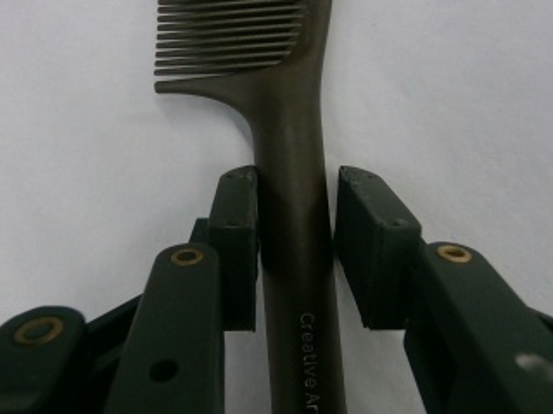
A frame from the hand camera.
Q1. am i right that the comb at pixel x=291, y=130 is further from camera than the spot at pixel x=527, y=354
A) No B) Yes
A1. B

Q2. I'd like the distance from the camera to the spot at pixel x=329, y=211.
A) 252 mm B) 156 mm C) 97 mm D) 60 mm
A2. C

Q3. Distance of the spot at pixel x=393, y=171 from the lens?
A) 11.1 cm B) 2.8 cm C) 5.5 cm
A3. A

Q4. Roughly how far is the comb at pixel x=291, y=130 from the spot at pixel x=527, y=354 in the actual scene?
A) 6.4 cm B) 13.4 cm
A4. A

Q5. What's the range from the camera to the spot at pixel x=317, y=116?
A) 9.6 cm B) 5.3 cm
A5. A

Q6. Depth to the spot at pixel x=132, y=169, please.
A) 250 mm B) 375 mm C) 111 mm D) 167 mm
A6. C

